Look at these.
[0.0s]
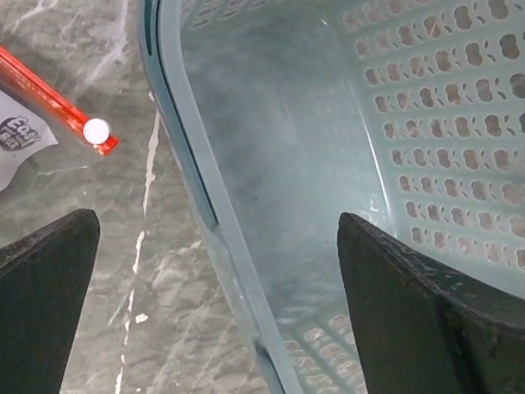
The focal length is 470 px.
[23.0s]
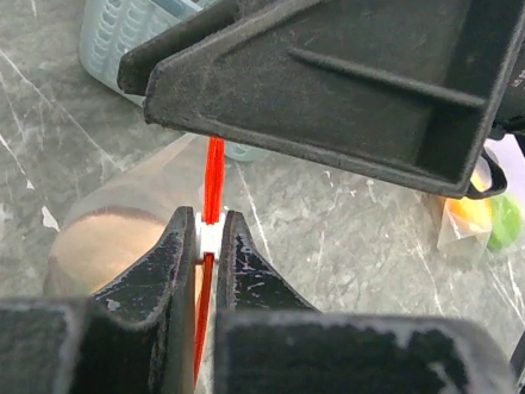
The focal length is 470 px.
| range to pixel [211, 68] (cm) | 10.3 |
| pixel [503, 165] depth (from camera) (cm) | 77.8 |
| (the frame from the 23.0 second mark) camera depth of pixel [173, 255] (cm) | 10.4 |
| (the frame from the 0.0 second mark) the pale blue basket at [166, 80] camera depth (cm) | 15.8 |
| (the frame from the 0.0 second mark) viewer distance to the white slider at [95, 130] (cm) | 27.6 |
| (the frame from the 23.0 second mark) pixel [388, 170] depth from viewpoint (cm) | 11.7 |
